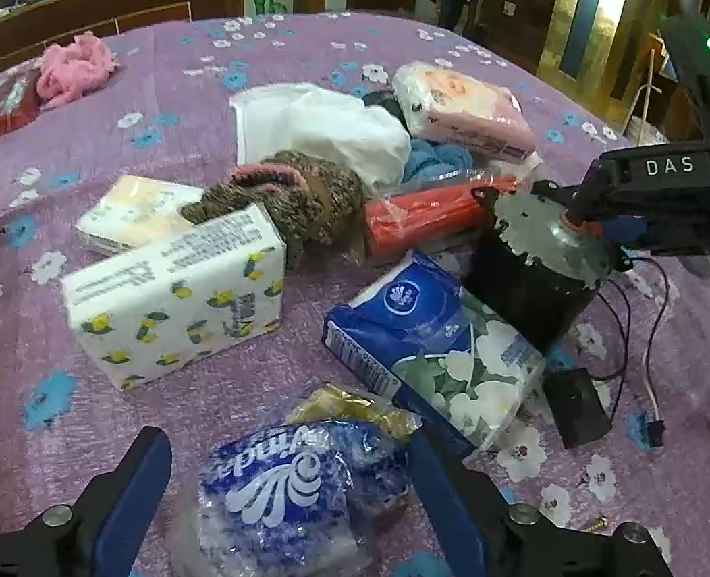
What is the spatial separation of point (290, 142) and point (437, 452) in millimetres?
155

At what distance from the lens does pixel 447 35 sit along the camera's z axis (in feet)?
1.995

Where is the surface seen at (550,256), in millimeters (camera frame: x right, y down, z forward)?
(74, -13, 145)

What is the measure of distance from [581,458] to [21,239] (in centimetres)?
30.6

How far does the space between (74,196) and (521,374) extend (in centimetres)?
25.6

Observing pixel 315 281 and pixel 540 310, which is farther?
pixel 315 281

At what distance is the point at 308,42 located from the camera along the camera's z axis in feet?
1.495

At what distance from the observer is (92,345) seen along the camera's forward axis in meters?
0.109

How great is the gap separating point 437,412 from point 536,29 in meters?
3.351

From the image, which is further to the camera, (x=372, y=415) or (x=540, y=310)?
(x=540, y=310)

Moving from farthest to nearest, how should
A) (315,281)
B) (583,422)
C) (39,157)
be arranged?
(39,157) > (315,281) > (583,422)

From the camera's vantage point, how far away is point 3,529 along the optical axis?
9.0 cm

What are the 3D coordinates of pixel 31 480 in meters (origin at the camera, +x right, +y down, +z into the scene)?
(-0.116, 0.069, 0.106)

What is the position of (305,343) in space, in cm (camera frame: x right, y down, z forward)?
(-2.0, 2.2, 16.5)

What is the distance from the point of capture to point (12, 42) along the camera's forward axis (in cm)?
63.5

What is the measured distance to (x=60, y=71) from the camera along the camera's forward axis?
0.304 metres

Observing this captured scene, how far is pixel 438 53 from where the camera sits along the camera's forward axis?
0.503m

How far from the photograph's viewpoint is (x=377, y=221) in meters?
0.166

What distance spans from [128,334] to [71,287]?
24 mm

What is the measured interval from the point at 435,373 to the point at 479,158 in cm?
13.7

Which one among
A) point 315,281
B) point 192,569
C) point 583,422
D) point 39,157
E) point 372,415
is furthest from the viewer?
point 39,157

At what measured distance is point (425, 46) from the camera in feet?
1.710

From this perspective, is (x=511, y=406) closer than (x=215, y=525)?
No
